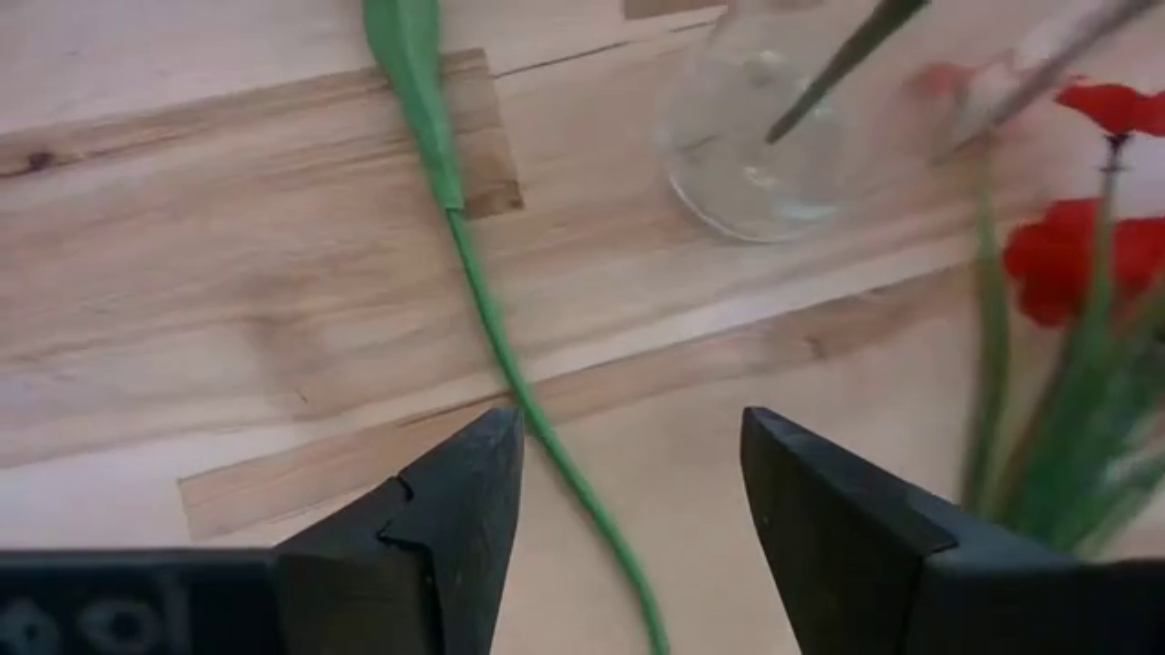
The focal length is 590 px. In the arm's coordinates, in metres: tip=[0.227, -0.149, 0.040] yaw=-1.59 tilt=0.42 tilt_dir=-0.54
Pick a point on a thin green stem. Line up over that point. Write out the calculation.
Thin green stem: at (521, 390)
Where the gripper would land: (587, 407)
Gap right in the picture ≈ -0.017 m
Gap up in the picture ≈ 0.005 m
Picture right, in the arm's axes = (cos(yaw), sin(yaw)) = (cos(-1.59), sin(-1.59)) = (-0.019, -1.000)
Picture up, in the arm's axes = (-sin(yaw), cos(yaw)) = (1.000, -0.019)
Move = gap right · picture right + gap up · picture up = -0.017 · (-0.019, -1.000) + 0.005 · (1.000, -0.019) = (0.005, 0.017) m
Goal = tip + move = (0.227, -0.149) + (0.005, 0.017) = (0.232, -0.132) m
Distance to move = √(0.005² + 0.017²) = 0.018 m
Lined up before the move (within 0.02 m)? 0.018 < 0.02, so yes
